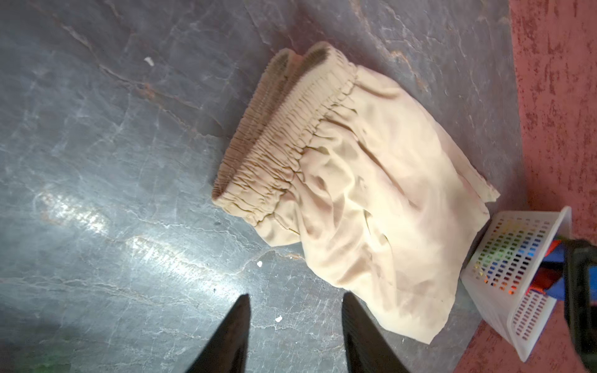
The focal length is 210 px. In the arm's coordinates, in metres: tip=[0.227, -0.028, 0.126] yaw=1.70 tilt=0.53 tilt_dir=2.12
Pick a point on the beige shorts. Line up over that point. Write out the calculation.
Beige shorts: at (345, 174)
Where the gripper would land: (231, 211)
Error right in the picture ≈ 0.092 m
Error up in the picture ≈ 0.033 m
Picture right, in the arm's axes = (cos(yaw), sin(yaw)) = (cos(1.70), sin(1.70)) = (-0.129, 0.992)
Picture up, in the arm's axes = (-sin(yaw), cos(yaw)) = (-0.992, -0.129)
Move = error right × picture right + error up × picture up = 0.092 × (-0.129, 0.992) + 0.033 × (-0.992, -0.129) = (-0.045, 0.087) m
New position = tip + move = (0.227, -0.028) + (-0.045, 0.087) = (0.182, 0.059) m
Length of the move = √((-0.045)² + 0.087²) = 0.098 m
Already lined up (within 0.02 m)? 0.098 ≥ 0.02, so no
